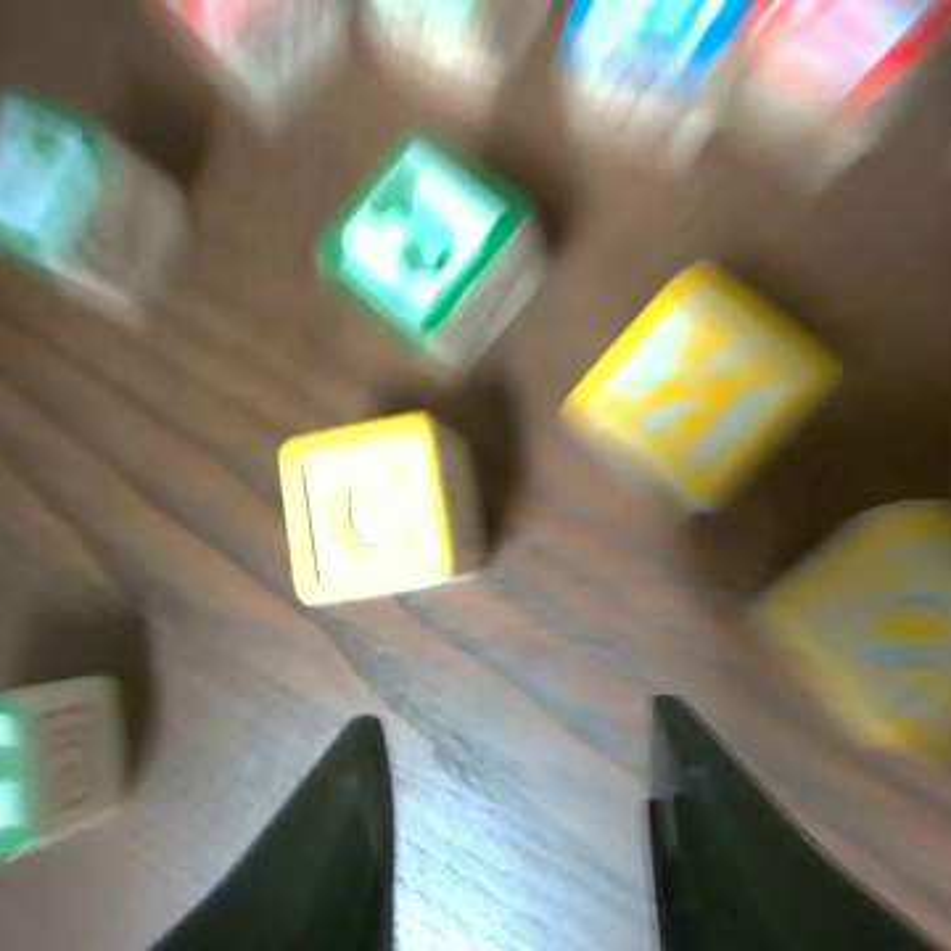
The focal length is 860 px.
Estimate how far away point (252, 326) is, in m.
0.20
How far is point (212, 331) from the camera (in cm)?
19.9
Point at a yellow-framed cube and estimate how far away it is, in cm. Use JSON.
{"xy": [923, 635], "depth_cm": 13.3}
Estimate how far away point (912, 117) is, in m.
0.17
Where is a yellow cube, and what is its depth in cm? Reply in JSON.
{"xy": [711, 379], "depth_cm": 14.5}
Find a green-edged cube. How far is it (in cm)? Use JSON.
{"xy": [431, 252], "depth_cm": 15.8}
